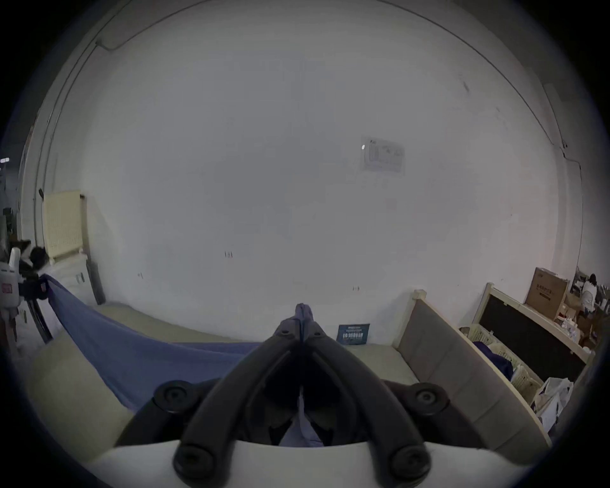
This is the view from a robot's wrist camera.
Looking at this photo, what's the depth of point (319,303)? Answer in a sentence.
I'd say 83.1 centimeters.
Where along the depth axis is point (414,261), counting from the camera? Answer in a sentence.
It's 80.4 centimeters away.
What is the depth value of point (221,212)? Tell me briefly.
Maybe 73.1 centimeters.
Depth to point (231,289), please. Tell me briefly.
About 79.9 centimeters from the camera.
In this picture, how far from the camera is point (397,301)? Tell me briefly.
84.5 centimeters or so.
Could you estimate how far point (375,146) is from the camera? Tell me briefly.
Roughly 69.3 centimeters from the viewpoint.
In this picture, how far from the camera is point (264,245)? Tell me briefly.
Looks like 76.7 centimeters.
